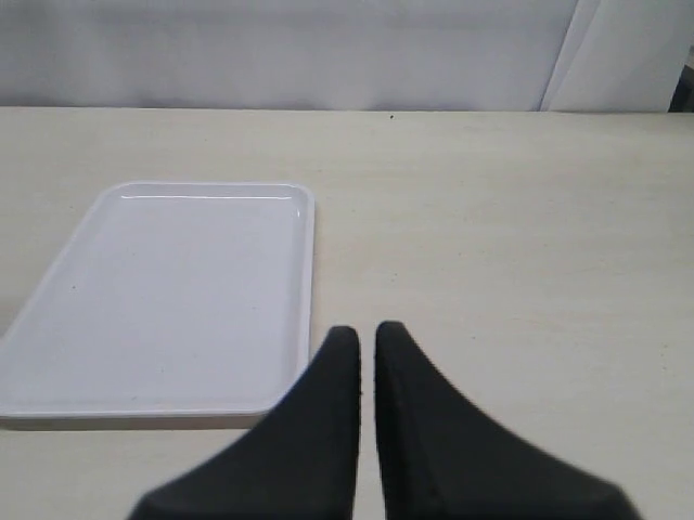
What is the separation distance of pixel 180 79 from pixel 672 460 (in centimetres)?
65.9

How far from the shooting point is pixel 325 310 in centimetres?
40.0

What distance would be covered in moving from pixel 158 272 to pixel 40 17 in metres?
0.431

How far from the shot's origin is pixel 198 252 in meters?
0.451

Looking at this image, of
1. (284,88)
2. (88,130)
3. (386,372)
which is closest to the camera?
(386,372)

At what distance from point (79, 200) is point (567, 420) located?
0.455m

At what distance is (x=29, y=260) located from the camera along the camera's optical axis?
43.7 centimetres

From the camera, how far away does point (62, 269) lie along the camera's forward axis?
42.2cm

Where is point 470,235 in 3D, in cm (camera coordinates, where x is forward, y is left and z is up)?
(48.8, -11.3, 0.3)

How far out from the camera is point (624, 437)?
32.0cm

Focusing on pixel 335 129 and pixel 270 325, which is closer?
pixel 270 325

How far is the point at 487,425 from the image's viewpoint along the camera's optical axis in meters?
0.074

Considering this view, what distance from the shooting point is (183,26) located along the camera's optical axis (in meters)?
0.664

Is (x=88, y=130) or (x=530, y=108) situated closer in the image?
(x=88, y=130)

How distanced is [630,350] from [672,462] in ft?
0.284

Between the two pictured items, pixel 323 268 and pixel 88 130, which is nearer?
pixel 323 268

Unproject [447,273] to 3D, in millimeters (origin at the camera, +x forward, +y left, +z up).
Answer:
(441, -83, -29)

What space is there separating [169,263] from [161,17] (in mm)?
372

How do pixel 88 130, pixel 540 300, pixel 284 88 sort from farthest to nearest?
pixel 284 88
pixel 88 130
pixel 540 300

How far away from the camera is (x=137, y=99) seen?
721 millimetres

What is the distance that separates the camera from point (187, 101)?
2.375 feet

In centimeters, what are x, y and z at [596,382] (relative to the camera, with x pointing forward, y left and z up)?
(35.4, -16.4, -9.5)

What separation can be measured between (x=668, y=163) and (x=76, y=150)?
67.4 centimetres
